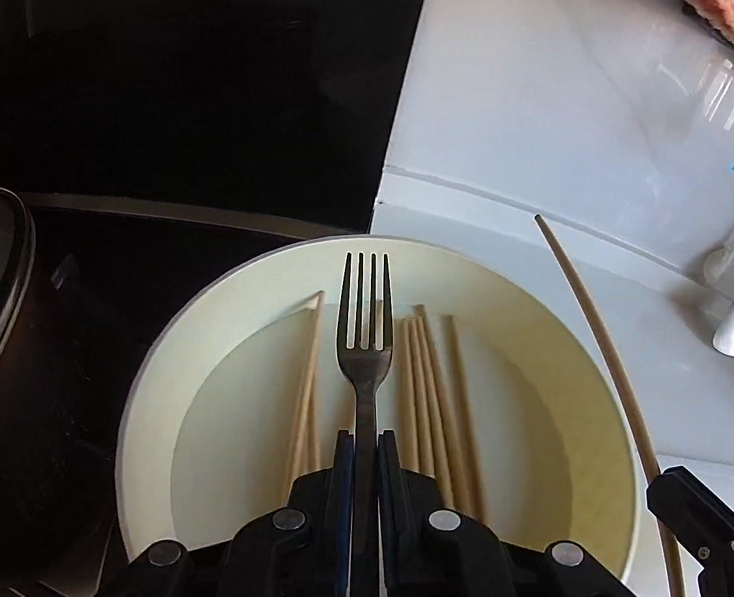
**Would you say pixel (x=495, y=54) is behind pixel (x=552, y=304), depth-wise, from the camera's view?**
No.

**Could you check if pixel (x=670, y=209) is closer to the camera than 90 cm?**
Yes.

**I'd like the distance from the camera to pixel (x=640, y=574). I need it in centimetres.**
19.5 cm.

**Depth estimate for pixel (x=538, y=358), please. I need it in centimetres.**
27.0 cm.

**Which is farther out, pixel (x=93, y=420) or pixel (x=423, y=523)?**
Pixel (x=93, y=420).

**Using depth, how far is pixel (x=538, y=358) from pixel (x=670, y=209) in centimetres?**
30.7 cm.

**Give me the direct distance from pixel (x=552, y=304) to pixel (x=495, y=54). I need it in centimetres.**
25.1 cm.

